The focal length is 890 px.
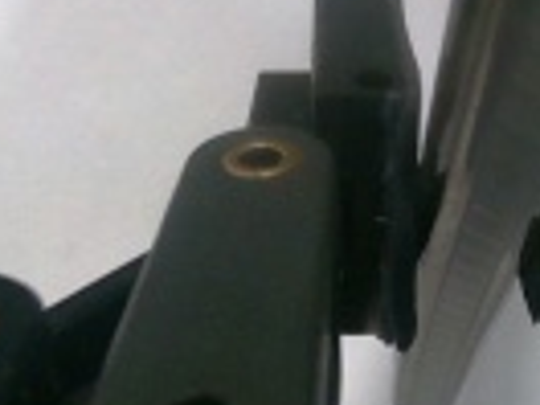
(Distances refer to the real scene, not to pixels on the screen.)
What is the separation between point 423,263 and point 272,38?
0.14 meters

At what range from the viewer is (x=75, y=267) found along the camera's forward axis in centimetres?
20.0

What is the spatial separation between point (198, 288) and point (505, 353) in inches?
5.99

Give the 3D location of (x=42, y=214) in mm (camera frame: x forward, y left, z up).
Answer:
(204, 48, -2)

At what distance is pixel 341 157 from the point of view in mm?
95

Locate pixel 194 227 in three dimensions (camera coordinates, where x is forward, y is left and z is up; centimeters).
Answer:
(7.6, 0.6, -0.2)

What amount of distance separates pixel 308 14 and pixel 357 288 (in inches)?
5.89

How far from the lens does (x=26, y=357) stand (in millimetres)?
66

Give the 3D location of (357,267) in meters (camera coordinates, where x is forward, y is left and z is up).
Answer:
(0.099, -0.010, -0.007)

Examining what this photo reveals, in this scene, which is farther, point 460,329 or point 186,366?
point 460,329

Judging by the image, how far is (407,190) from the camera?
95mm

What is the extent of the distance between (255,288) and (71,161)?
0.15 metres

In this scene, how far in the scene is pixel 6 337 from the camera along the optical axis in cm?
6.7

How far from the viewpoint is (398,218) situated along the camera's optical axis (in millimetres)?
96

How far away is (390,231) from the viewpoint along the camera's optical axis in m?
0.10

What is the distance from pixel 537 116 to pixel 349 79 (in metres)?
0.03

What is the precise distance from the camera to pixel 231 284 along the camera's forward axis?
0.07 metres

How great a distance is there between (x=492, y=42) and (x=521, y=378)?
0.15 metres

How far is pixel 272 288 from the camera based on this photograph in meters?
0.07

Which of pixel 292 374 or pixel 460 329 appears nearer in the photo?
pixel 292 374
